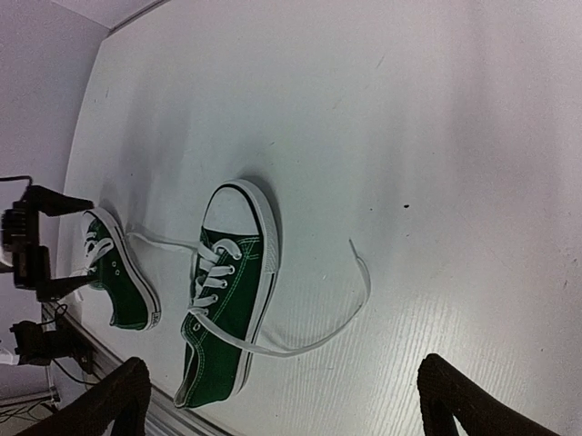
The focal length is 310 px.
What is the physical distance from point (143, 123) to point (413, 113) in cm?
42.6

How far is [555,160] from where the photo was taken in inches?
7.80

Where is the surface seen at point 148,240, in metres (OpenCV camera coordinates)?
(-0.206, 0.034, 0.444)

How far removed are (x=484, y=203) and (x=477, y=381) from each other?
0.517 feet

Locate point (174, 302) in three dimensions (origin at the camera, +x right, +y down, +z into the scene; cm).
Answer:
(-15.3, 11.8, 40.5)

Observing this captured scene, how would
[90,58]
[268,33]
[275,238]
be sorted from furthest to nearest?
[90,58], [268,33], [275,238]

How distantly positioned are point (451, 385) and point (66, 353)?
0.734m

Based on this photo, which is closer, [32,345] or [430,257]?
[430,257]

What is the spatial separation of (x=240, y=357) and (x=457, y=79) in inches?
14.14

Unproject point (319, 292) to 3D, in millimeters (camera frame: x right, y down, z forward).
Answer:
(34, 73, 302)

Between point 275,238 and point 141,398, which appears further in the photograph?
point 275,238

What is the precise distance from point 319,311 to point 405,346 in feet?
0.299

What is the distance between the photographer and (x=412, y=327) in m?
0.254

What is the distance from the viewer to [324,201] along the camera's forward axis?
1.010 ft

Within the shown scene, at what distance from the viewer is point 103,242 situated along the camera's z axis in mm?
429

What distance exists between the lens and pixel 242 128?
0.368m

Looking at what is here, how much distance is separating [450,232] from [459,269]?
0.033 metres

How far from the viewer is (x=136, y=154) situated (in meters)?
0.481

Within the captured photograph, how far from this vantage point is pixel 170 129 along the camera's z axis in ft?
1.446

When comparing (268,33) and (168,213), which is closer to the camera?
(268,33)

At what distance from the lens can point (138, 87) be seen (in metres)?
0.509

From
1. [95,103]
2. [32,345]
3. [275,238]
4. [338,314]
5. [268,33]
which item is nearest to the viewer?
[338,314]

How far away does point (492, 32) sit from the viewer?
8.92 inches
